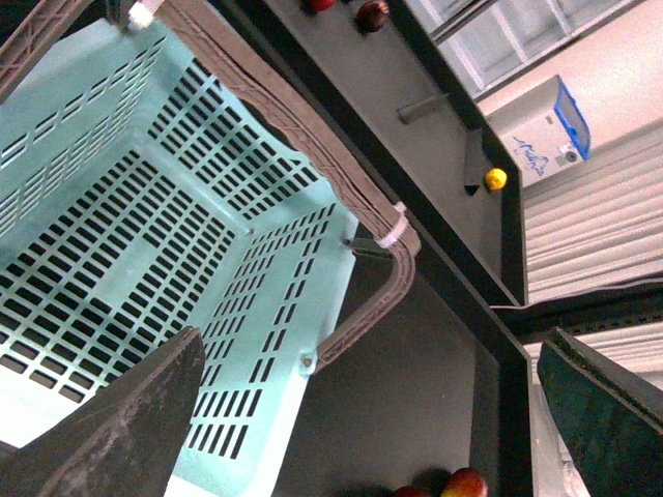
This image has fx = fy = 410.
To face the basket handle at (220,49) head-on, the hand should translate 7.0 centimetres to the left and 5.3 centimetres up.
